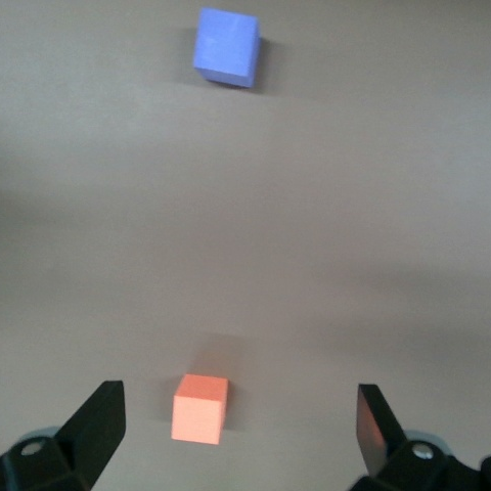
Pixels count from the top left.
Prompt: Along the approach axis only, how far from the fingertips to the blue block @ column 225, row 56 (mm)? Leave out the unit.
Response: 286

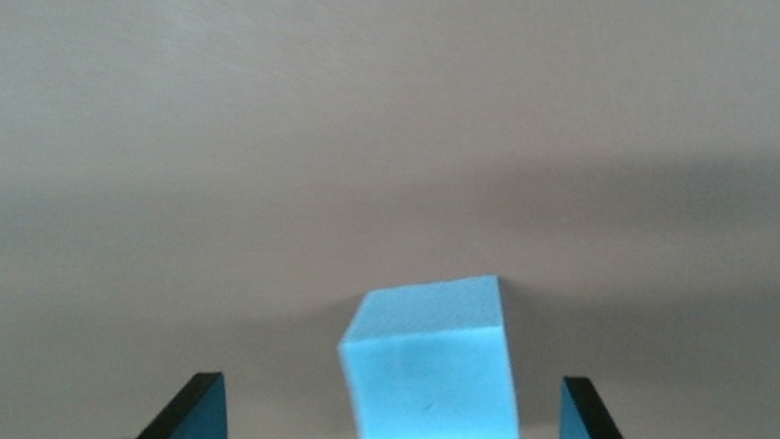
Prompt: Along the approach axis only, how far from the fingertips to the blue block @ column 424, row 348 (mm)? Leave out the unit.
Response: 32

